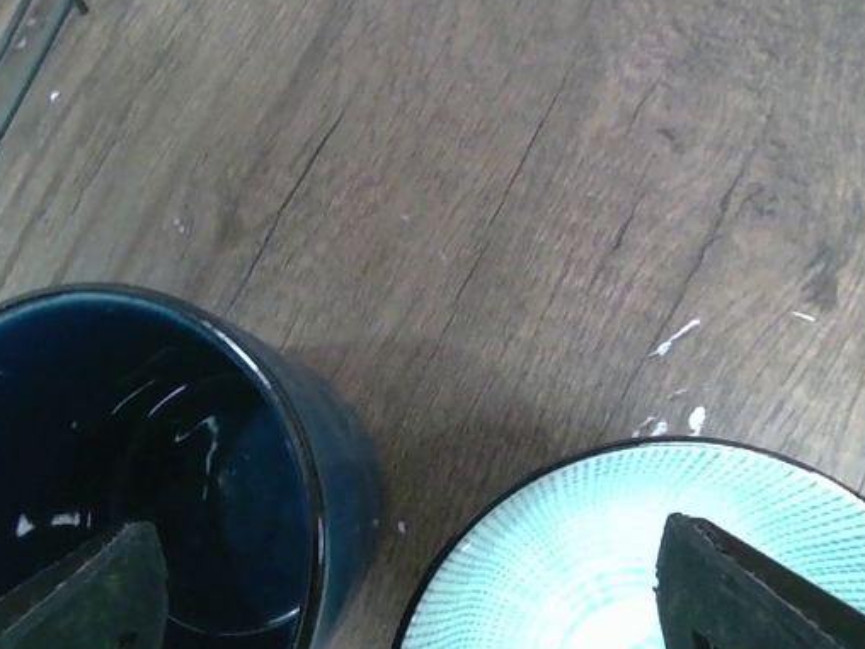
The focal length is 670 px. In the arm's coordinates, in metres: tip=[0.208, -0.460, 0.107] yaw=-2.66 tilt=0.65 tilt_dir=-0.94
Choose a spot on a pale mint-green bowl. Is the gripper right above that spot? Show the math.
Pale mint-green bowl: pixel (530, 622)
Where the gripper would land: (449, 510)
Offset right in the image: about 0.020 m
Offset up in the image: about -0.025 m
Image right, in the arm's axes = (cos(yaw), sin(yaw)) = (cos(-2.66), sin(-2.66)) = (-0.886, -0.463)
Image up, in the arm's axes = (-sin(yaw), cos(yaw)) = (0.463, -0.886)
Move = offset right * image right + offset up * image up = 0.020 * (-0.886, -0.463) + (-0.025) * (0.463, -0.886) = (-0.029, 0.013) m
New position = tip + move = (0.208, -0.460) + (-0.029, 0.013) = (0.179, -0.447) m
Distance to move = sqrt((-0.029)^2 + 0.013^2) = 0.032 m
Lined up (within 0.02 m)? 0.032 >= 0.02, so no
